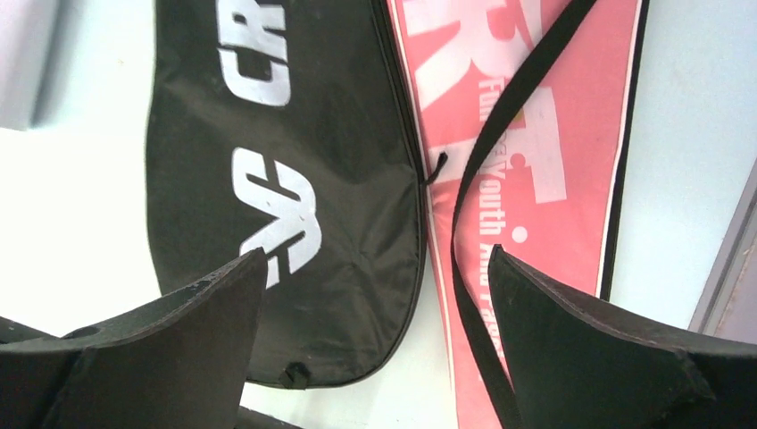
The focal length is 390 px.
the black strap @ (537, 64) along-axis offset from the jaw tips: 17.3 cm
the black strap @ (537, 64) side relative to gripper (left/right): Right
